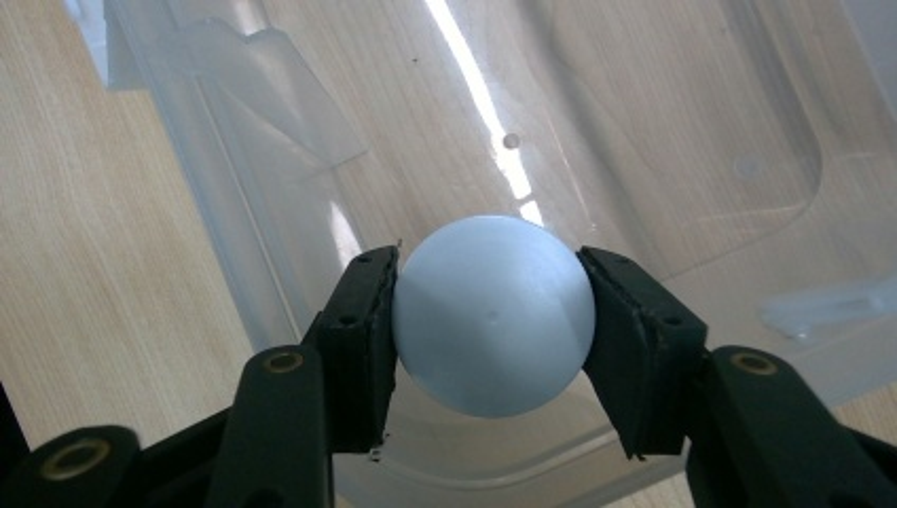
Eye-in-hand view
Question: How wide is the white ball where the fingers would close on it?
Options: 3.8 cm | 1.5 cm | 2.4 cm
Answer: 3.8 cm

